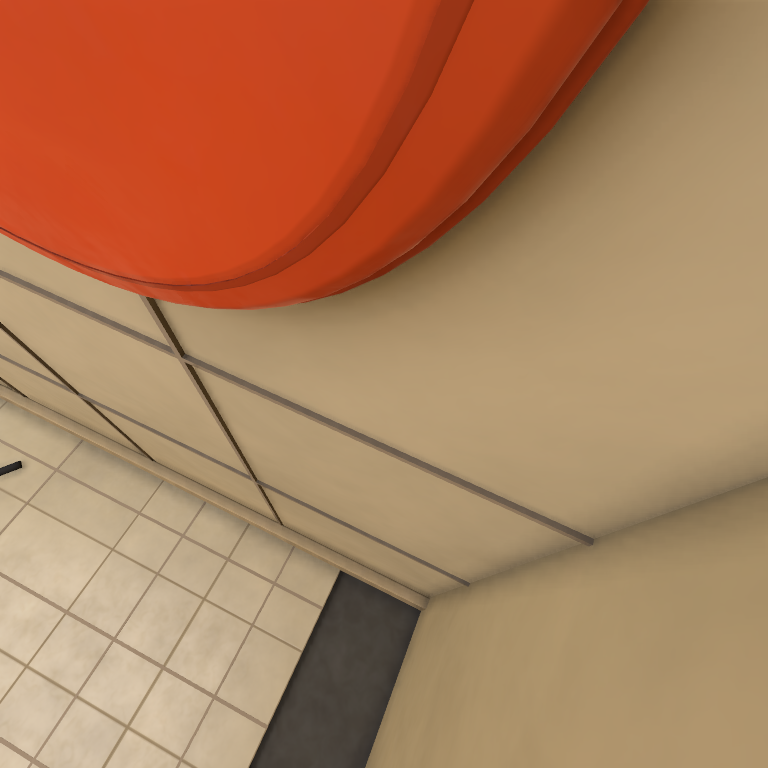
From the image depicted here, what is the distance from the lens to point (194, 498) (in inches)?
51.04

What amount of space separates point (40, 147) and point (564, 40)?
22.1 cm

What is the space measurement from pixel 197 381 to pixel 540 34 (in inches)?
19.17

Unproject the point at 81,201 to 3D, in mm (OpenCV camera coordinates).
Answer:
(-152, -91, 217)

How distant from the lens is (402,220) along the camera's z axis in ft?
0.49

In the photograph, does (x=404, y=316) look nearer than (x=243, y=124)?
No

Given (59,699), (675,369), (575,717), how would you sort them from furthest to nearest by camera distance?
(59,699) → (575,717) → (675,369)

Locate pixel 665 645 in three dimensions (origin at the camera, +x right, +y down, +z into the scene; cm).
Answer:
(16.8, 15.6, 25.8)

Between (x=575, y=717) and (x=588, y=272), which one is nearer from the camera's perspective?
(x=588, y=272)

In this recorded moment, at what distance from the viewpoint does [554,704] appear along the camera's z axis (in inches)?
13.70

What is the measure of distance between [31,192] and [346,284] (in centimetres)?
18.2

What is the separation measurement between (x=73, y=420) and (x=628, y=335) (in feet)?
5.04

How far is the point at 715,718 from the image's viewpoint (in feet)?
0.68

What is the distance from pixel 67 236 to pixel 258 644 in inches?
46.11

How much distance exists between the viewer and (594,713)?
0.29 meters

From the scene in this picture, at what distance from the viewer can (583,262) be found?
180mm

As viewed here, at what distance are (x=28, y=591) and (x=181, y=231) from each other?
1409 mm

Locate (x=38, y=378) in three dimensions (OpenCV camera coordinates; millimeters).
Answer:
(-783, -12, 982)

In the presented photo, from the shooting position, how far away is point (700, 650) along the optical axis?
9.13 inches

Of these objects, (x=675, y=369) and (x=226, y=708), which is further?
(x=226, y=708)

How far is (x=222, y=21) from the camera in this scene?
0.380 ft

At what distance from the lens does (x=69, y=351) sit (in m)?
0.66

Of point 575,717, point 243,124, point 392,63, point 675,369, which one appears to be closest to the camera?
point 392,63
